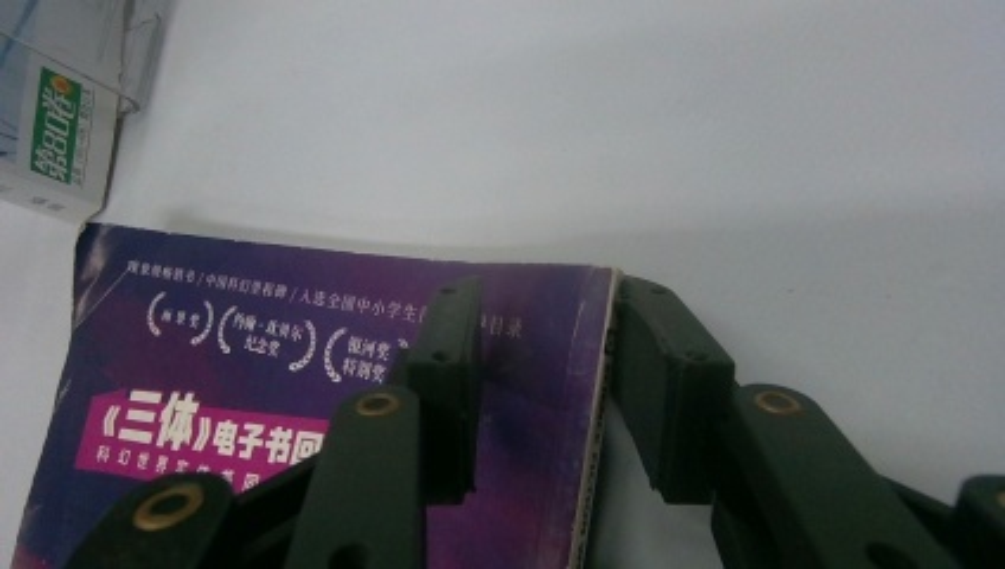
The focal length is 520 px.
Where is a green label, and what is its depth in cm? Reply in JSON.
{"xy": [58, 112], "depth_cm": 20.6}
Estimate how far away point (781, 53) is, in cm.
10.9
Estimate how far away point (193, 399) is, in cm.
15.0
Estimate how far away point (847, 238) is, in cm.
9.6
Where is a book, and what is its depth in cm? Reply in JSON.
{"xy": [235, 333], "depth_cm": 14.8}
